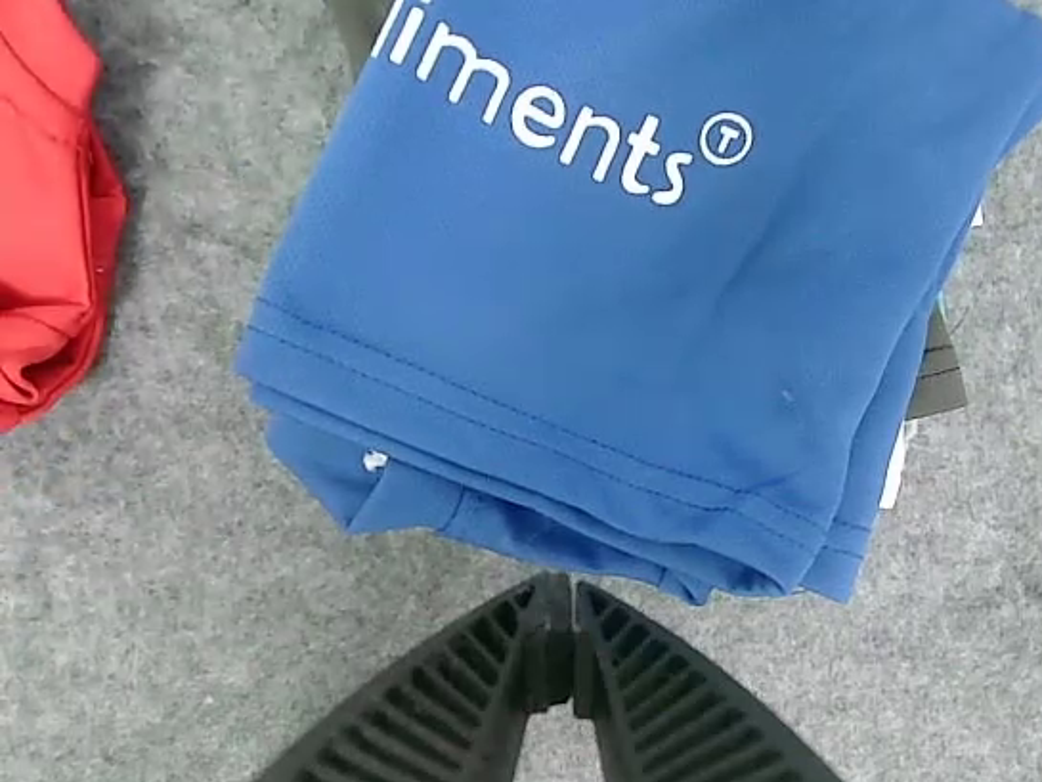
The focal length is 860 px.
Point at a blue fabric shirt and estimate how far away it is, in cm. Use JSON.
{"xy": [614, 259], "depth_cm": 20.6}
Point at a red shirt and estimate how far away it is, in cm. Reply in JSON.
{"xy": [62, 192], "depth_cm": 24.2}
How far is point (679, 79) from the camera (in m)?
0.206
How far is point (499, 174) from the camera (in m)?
0.201
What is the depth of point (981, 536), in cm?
31.4
